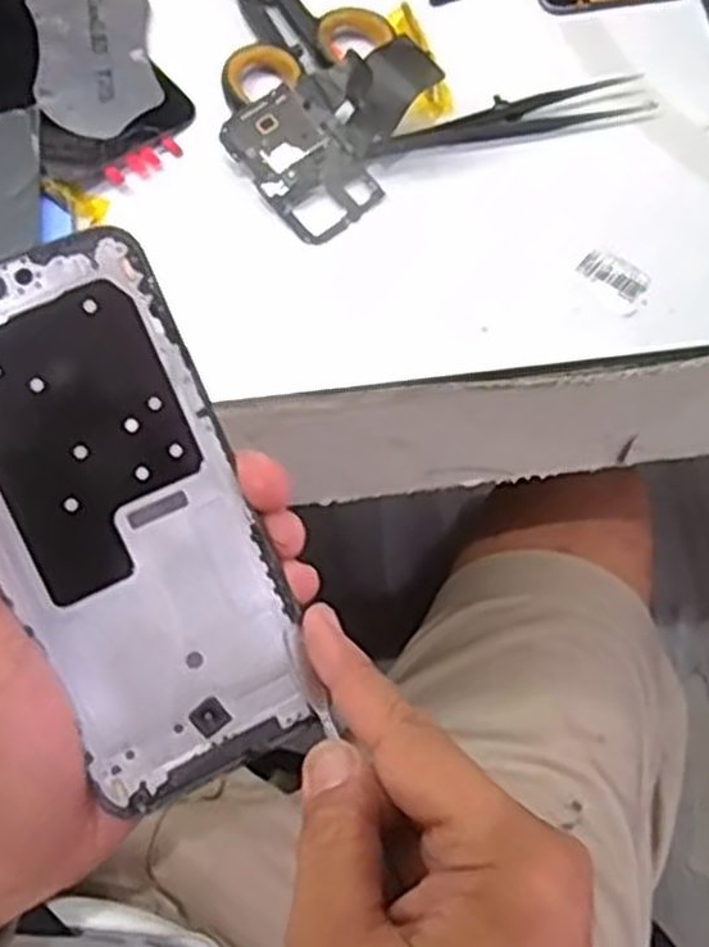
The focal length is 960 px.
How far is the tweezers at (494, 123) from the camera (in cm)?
41.1
